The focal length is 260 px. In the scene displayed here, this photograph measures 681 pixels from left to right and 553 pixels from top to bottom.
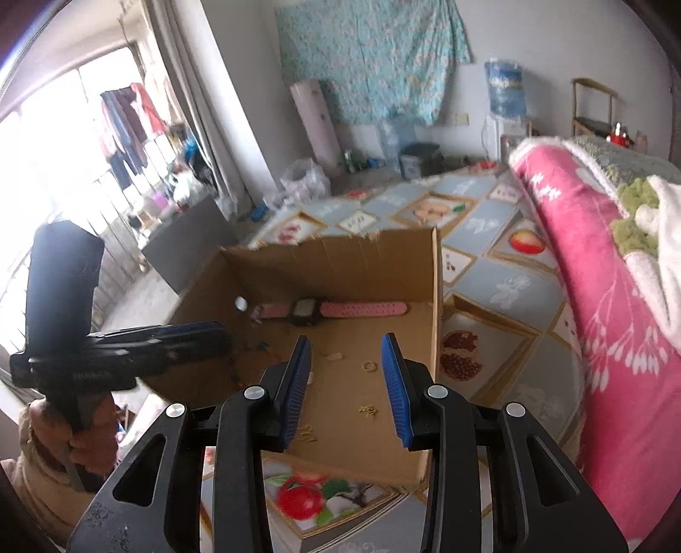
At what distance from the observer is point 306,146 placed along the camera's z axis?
1.896 m

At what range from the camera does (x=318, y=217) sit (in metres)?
0.555

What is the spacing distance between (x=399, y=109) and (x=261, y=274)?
1.737 meters

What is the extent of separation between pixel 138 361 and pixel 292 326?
254 millimetres

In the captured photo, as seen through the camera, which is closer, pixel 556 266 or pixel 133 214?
pixel 556 266

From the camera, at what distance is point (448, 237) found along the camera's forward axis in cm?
39.3

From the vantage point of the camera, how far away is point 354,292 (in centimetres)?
33.4

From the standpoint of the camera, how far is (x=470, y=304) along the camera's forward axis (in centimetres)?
29.2

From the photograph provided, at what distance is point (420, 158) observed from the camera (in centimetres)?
136.3

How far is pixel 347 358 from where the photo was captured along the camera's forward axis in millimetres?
292

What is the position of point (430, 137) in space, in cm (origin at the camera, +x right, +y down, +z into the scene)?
(59.4, -103.0, 162.6)

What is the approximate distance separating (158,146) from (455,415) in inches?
118.34

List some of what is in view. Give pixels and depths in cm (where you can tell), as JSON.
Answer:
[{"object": "water dispenser", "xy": [505, 92]}, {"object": "box", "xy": [341, 264], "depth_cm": 30.6}, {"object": "rolled mat", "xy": [313, 123], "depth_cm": 159.7}, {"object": "watch", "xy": [307, 313], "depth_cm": 34.0}, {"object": "gold earring", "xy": [368, 409], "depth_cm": 24.2}, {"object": "pink blanket", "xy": [596, 306]}]

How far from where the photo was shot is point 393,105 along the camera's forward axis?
5.009 feet

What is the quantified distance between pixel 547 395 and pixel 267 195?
1.887m

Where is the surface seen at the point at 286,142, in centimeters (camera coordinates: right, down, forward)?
(-45.0, -101.0, 169.9)

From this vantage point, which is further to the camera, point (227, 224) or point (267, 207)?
point (267, 207)

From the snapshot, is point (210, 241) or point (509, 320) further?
point (210, 241)
